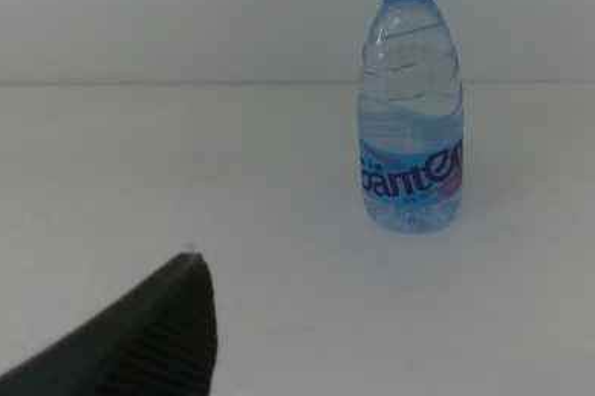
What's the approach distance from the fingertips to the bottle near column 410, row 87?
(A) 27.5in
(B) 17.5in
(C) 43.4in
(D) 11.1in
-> D
